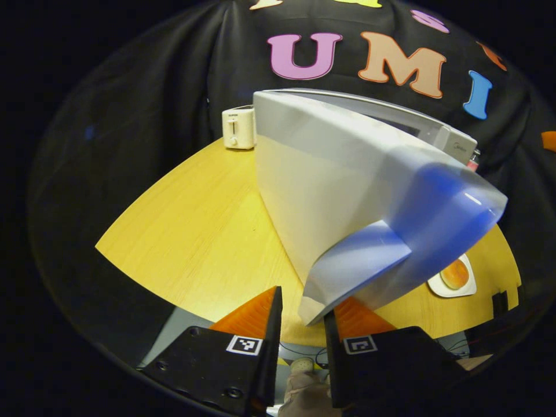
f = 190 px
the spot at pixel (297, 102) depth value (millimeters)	133
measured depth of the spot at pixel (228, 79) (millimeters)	618
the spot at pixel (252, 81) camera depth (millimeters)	619
